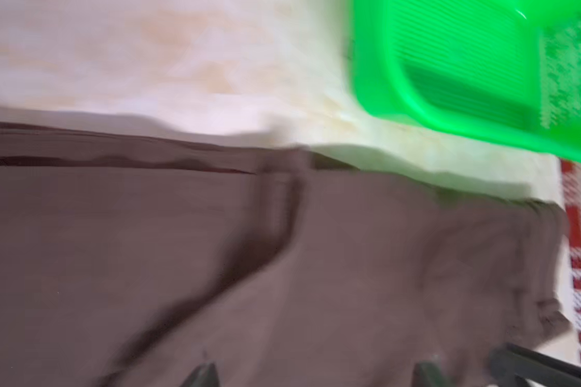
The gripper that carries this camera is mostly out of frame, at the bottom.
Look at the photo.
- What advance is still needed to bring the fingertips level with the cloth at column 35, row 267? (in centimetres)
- 10.1 centimetres
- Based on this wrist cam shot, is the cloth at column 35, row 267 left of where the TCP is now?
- yes
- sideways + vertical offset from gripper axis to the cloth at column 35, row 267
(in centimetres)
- left by 16.3 centimetres and down by 4.5 centimetres
